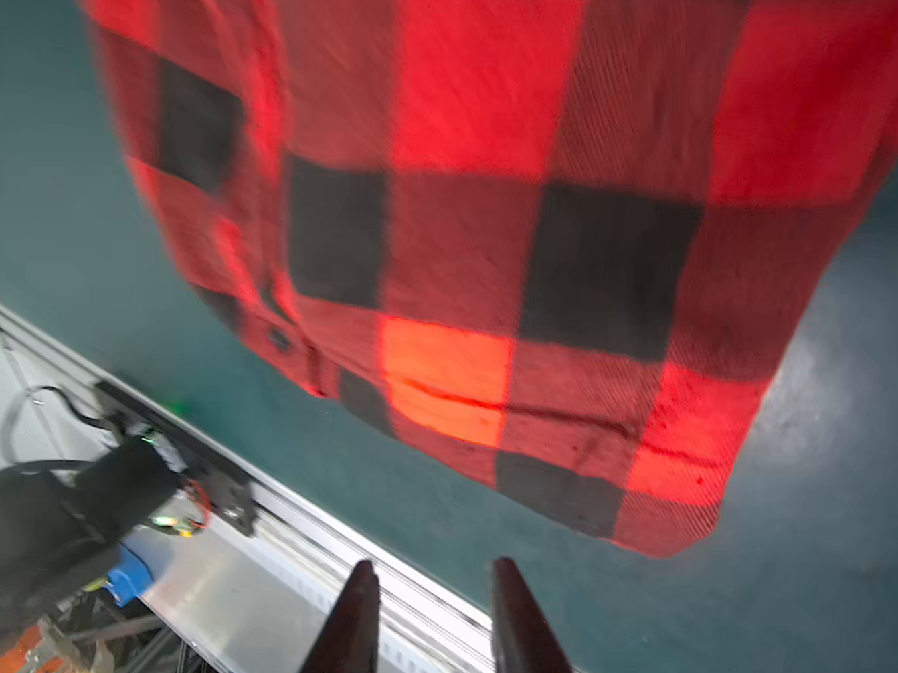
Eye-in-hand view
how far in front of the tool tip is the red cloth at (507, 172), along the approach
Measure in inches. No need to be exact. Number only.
2
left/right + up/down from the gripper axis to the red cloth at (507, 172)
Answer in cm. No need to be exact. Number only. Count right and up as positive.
(2, 7)
